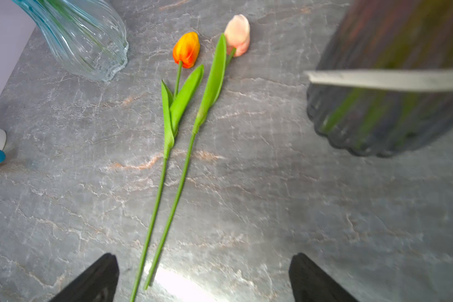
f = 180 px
(1) Give the depth of the pale pink tulip @ (238, 28) relative to the camera.
Solution: ~22.3 cm.
(2) What lateral correction lines the TCP up with the orange tulip @ (186, 48)?
Solution: Left: 2.2 cm.
(3) What's the distance from my viewpoint to the orange tulip @ (186, 48)?
Solution: ~24.6 cm.
(4) Along the gripper frame's vertical axis, how far is the pale pink tulip @ (238, 28) from where the gripper points?
Solution: Up: 12.1 cm.
(5) Is the pale pink tulip @ (238, 28) leftwards compared to the claw?
Solution: No.
